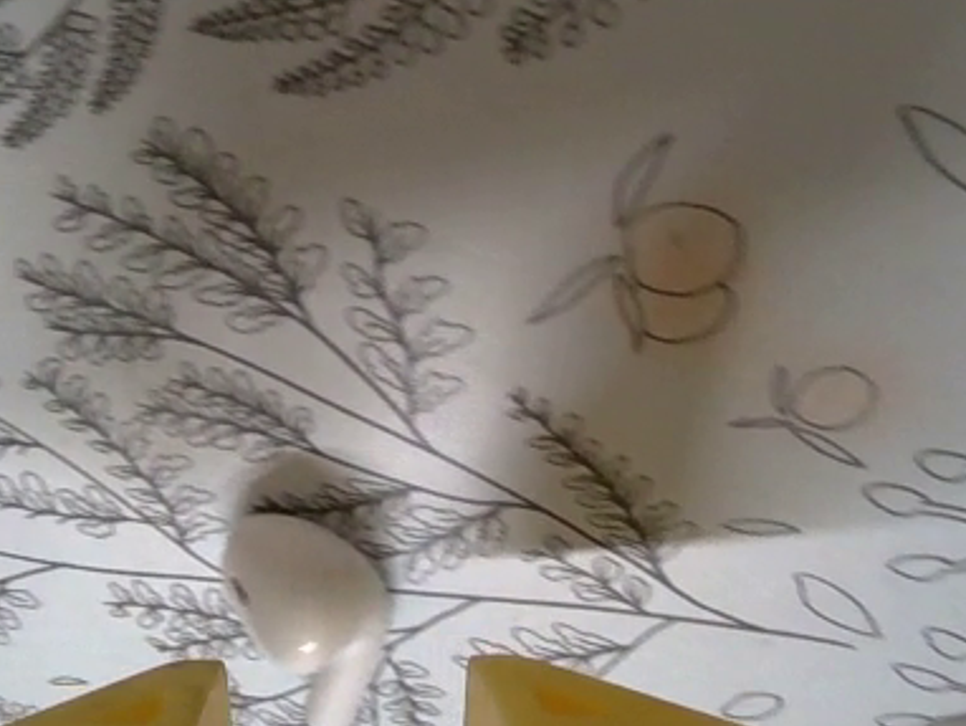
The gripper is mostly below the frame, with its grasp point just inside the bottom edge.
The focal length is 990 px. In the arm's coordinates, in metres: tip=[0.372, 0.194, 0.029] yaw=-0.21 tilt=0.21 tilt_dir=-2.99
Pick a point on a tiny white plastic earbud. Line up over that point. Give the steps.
Tiny white plastic earbud: at (314, 603)
Where the gripper would land: (369, 604)
Gap right in the image ≈ -0.005 m
Gap up in the image ≈ 0.001 m
Image right, in the arm's axes = (cos(yaw), sin(yaw)) = (cos(-0.21), sin(-0.21)) = (0.978, -0.208)
Image up, in the arm's axes = (-sin(yaw), cos(yaw)) = (0.208, 0.978)
Move = gap right · image right + gap up · image up = -0.005 · (0.978, -0.208) + 0.001 · (0.208, 0.978) = (-0.005, 0.002) m
Goal = tip + move = (0.372, 0.194) + (-0.005, 0.002) = (0.367, 0.196) m
Distance to move = √((-0.005)² + 0.002²) = 0.005 m
Lined up before moving (within 0.02 m)? 0.005 < 0.02, so yes
